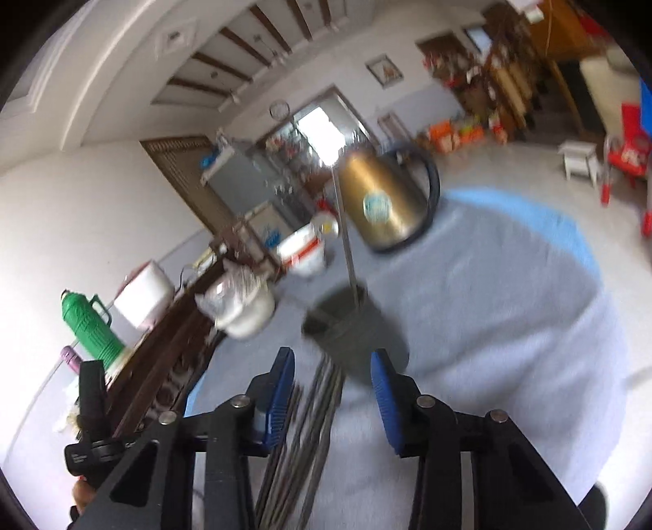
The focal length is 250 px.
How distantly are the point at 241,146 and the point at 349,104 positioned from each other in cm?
228.3

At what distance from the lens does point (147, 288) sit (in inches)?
26.02

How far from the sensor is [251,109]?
12.037 ft

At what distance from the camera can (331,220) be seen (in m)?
2.723

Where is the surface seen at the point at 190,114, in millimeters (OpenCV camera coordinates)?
(-2001, -2496, 2556)

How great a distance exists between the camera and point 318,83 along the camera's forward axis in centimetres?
339.6

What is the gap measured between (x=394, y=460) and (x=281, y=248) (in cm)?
56.5

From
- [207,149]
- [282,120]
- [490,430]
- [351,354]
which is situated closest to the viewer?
[490,430]

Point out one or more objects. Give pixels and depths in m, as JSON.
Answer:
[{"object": "loose sticks", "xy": [309, 415], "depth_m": 0.285}, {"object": "cup", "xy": [350, 330], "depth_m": 0.224}]

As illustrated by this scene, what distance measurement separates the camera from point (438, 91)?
3219mm

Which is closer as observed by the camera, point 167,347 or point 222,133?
point 167,347

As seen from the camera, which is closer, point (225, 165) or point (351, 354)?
point (351, 354)

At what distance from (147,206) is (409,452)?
262.8 cm

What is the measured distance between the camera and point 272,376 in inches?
3.89

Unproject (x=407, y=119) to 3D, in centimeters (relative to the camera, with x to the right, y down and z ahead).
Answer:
(140.3, -302.7, 361.6)

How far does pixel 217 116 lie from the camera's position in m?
3.197

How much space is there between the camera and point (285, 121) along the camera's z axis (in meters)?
3.817

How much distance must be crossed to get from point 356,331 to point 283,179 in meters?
3.585
